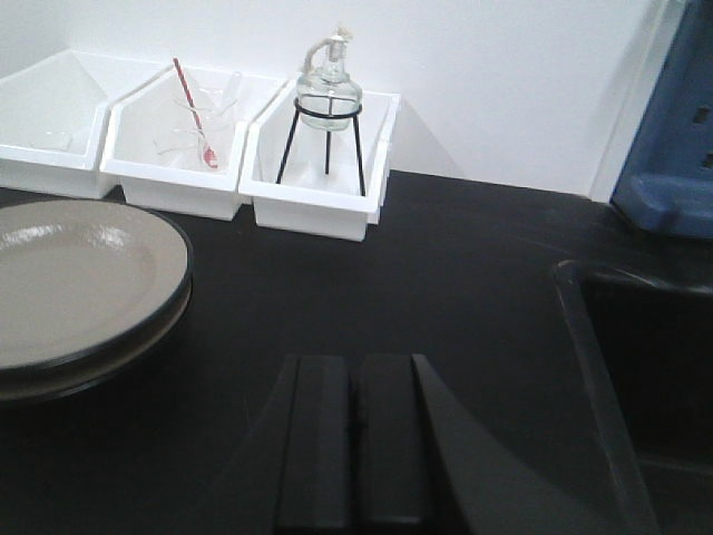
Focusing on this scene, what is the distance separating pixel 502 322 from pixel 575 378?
85 mm

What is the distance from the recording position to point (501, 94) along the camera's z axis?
0.745m

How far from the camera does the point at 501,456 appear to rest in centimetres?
8.0

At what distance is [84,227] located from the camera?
0.507 m

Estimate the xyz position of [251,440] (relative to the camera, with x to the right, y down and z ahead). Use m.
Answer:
(-0.017, 0.030, 0.088)

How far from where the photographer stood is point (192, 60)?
2.561 ft

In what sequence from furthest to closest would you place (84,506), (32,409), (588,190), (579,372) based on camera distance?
(588,190) → (579,372) → (32,409) → (84,506)

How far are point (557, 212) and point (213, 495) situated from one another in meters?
0.741

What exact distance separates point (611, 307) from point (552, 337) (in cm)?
14.6

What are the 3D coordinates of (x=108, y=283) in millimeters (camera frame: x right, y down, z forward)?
(-205, 28, 461)

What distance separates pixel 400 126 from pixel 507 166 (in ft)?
0.543

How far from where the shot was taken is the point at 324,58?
631mm

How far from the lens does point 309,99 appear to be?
2.075ft

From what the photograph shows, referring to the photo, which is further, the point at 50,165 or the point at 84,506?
the point at 50,165

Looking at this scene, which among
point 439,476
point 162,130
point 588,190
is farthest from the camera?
point 588,190

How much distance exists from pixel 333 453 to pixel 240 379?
0.389 m

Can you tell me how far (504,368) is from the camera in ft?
1.613

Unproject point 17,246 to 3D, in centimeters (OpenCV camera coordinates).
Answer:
(-29.4, -0.3, 48.4)

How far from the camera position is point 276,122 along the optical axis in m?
0.661

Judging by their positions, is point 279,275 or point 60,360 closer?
point 60,360

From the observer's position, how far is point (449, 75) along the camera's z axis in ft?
2.431

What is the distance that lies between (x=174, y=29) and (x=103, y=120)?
0.209 m
